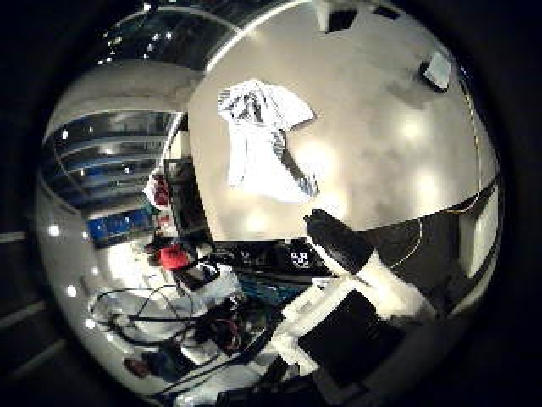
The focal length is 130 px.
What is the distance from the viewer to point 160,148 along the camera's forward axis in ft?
8.92

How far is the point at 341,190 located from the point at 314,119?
0.606ft

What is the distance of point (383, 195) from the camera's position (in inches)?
8.32

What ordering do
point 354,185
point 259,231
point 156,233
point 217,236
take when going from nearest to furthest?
point 354,185
point 259,231
point 217,236
point 156,233

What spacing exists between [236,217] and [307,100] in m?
0.46

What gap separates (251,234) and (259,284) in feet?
0.59

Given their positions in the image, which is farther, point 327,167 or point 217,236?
point 217,236

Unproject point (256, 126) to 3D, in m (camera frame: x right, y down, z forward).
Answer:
(-0.038, -0.203, 0.319)

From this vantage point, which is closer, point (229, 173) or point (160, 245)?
point (229, 173)

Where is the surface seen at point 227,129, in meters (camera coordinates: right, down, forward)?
(-0.171, -0.283, 0.457)

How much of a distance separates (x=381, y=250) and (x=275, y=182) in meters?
0.98

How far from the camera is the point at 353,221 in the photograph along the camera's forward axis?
0.845 feet

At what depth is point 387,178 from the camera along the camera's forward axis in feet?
0.66

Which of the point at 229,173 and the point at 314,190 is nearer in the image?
the point at 314,190

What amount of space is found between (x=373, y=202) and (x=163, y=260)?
2.25m

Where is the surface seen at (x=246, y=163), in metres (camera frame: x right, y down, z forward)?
(-0.077, -0.118, 0.396)

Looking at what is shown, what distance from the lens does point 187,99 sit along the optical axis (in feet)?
3.54

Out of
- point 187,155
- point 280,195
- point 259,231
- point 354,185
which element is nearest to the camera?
point 354,185

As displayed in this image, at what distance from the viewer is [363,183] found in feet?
0.77

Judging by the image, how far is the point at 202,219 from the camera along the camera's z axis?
204.1cm

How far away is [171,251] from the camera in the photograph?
1.50 metres

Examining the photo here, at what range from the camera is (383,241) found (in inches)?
27.42

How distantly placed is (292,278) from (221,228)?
0.41 meters
